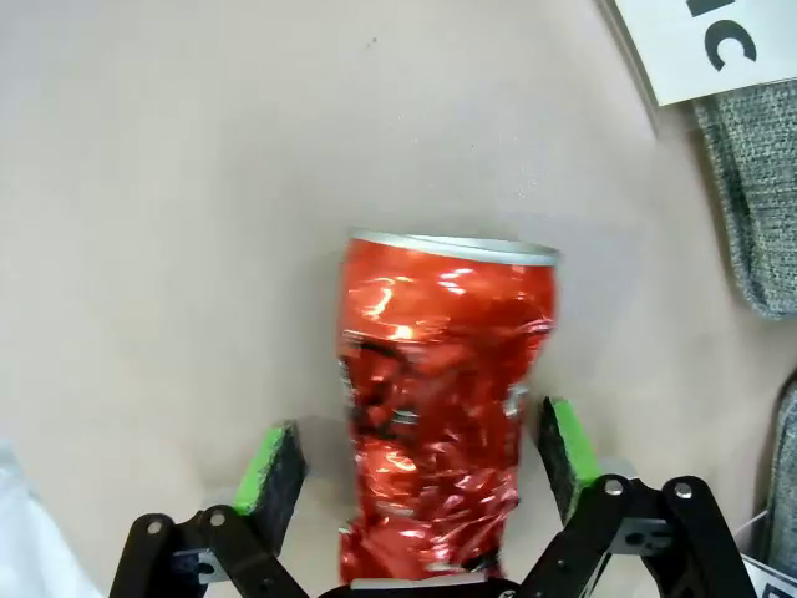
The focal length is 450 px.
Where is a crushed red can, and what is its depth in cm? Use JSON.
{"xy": [446, 318], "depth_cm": 9.2}
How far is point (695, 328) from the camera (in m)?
0.14
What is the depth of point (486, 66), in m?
0.12
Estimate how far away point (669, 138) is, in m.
0.12
